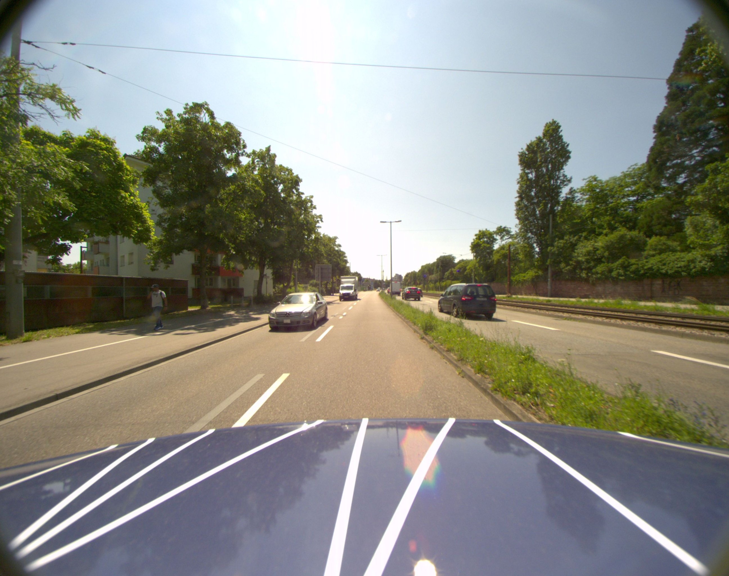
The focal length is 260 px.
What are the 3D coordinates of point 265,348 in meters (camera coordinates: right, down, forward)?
(-2.89, 1.66, 7.39)

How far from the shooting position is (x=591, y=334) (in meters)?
9.42

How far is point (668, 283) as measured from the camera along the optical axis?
19461mm

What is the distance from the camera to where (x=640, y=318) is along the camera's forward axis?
43.2 ft

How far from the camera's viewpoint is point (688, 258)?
711 inches

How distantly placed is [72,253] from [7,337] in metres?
12.8

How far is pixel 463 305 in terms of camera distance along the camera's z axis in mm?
11670

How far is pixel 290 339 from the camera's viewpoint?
8657mm

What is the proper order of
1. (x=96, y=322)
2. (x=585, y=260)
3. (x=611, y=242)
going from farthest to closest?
(x=585, y=260) → (x=611, y=242) → (x=96, y=322)

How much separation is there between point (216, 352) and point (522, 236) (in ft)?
129

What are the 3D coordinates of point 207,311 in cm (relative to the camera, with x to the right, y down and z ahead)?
(-1018, 135, 1648)

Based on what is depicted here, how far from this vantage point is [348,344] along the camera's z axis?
7.62 metres

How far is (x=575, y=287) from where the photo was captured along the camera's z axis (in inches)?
1132

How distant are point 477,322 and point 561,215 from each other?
30.6m

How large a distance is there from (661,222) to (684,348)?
25.8 metres

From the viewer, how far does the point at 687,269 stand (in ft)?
58.2

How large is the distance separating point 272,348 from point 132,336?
5.57 m

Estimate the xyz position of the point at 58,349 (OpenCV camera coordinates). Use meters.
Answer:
(-8.43, 1.60, 7.03)

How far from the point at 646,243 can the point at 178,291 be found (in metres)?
37.9

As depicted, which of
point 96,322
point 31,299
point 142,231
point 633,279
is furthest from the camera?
point 633,279

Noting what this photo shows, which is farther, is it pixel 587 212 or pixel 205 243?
pixel 587 212

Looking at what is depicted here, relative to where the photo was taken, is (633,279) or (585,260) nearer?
(633,279)

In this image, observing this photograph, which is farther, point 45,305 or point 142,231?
point 142,231
